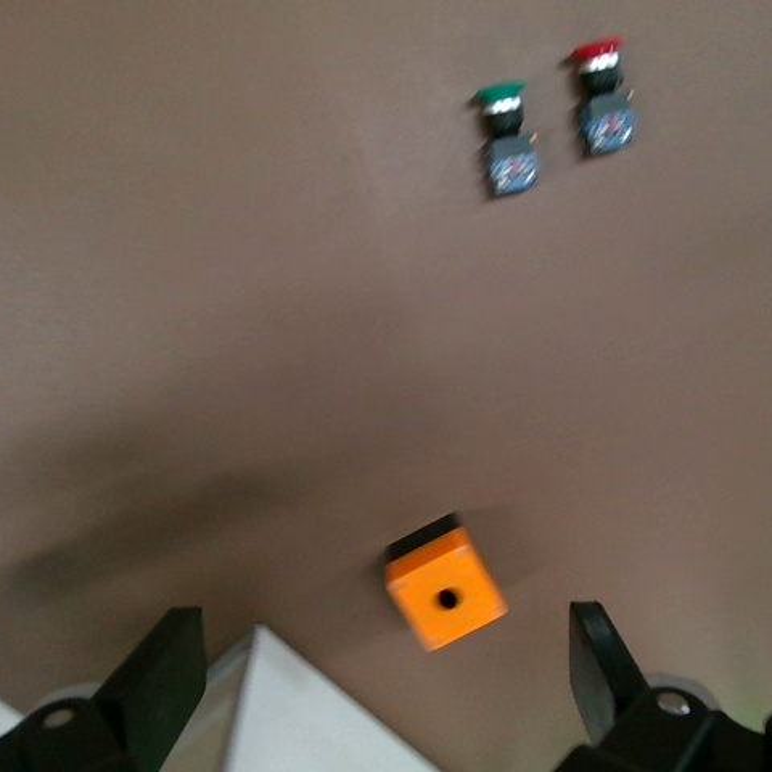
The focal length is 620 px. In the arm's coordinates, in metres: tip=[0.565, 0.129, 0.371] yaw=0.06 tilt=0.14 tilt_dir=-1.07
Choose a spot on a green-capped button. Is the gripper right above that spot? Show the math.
Green-capped button: at (505, 140)
Where the gripper would land: (384, 352)
Offset right in the picture ≈ 0.097 m
Offset up in the picture ≈ 0.165 m
Picture right, in the arm's axes = (cos(yaw), sin(yaw)) = (cos(0.06), sin(0.06)) = (0.998, 0.060)
Picture up, in the arm's axes = (-sin(yaw), cos(yaw)) = (-0.060, 0.998)
Move = offset right × picture right + offset up × picture up = 0.097 × (0.998, 0.060) + 0.165 × (-0.060, 0.998) = (0.087, 0.170) m
Target = tip + move = (0.565, 0.129) + (0.087, 0.170) = (0.652, 0.299) m
Distance to move = √(0.087² + 0.170²) = 0.191 m
Lined up (within 0.02 m)? 0.191 ≥ 0.02, so no
